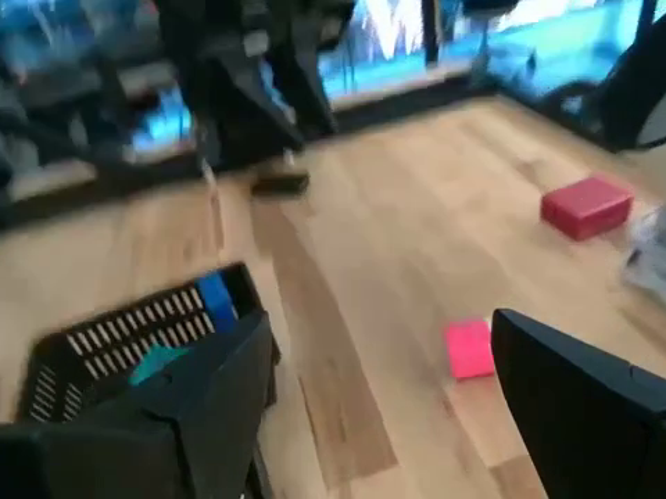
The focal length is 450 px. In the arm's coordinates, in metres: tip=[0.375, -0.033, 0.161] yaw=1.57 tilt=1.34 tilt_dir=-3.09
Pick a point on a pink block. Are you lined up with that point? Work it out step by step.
Pink block: pixel (466, 334)
Where the gripper would land if lowered straight down: below the picture
Error right in the picture ≈ 0.037 m
Error up in the picture ≈ 0.126 m
Picture right, in the arm's axes = (cos(yaw), sin(yaw)) = (cos(1.57), sin(1.57)) = (0.001, 1.000)
Picture up, in the arm's axes = (-sin(yaw), cos(yaw)) = (-1.000, 0.001)
Move = error right × picture right + error up × picture up = 0.037 × (0.001, 1.000) + 0.126 × (-1.000, 0.001) = (-0.126, 0.037) m
New position = tip + move = (0.375, -0.033) + (-0.126, 0.037) = (0.249, 0.004) m
Length of the move = √((-0.126)² + 0.037²) = 0.131 m
Lined up (within 0.02 m)? 0.131 ≥ 0.02, so no
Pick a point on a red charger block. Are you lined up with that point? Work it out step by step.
Red charger block: pixel (586, 208)
Where the gripper would land if lowered straight down: below the picture
Error right in the picture ≈ 0.156 m
Error up in the picture ≈ 0.234 m
Picture right, in the arm's axes = (cos(yaw), sin(yaw)) = (cos(1.57), sin(1.57)) = (0.001, 1.000)
Picture up, in the arm's axes = (-sin(yaw), cos(yaw)) = (-1.000, 0.001)
Move = error right × picture right + error up × picture up = 0.156 × (0.001, 1.000) + 0.234 × (-1.000, 0.001) = (-0.234, 0.156) m
New position = tip + move = (0.375, -0.033) + (-0.234, 0.156) = (0.141, 0.123) m
Length of the move = √((-0.234)² + 0.156²) = 0.281 m
Lined up (within 0.02 m)? 0.281 ≥ 0.02, so no
